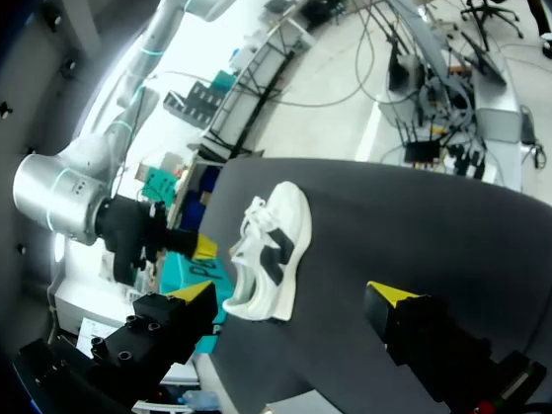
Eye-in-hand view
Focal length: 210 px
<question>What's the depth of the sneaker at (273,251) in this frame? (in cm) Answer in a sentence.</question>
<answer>The range from the camera to the sneaker at (273,251) is 36.1 cm.</answer>
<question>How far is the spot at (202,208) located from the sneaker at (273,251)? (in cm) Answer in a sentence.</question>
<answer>The distance separating the spot at (202,208) and the sneaker at (273,251) is roughly 264.1 cm.</answer>
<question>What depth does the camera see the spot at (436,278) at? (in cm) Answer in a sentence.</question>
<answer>From the lens, the spot at (436,278) is about 19.1 cm away.</answer>
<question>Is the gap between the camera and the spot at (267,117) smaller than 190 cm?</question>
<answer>nope</answer>
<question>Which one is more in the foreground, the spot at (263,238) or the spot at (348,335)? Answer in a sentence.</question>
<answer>From the camera's viewpoint, the closer of the spot at (263,238) and the spot at (348,335) is the spot at (348,335).</answer>
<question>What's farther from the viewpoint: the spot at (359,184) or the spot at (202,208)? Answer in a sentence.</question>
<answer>Of the spot at (359,184) and the spot at (202,208), the one farther from the camera is the spot at (202,208).</answer>
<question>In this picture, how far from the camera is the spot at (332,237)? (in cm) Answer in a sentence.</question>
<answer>The camera is separated from the spot at (332,237) by 35.4 cm.</answer>
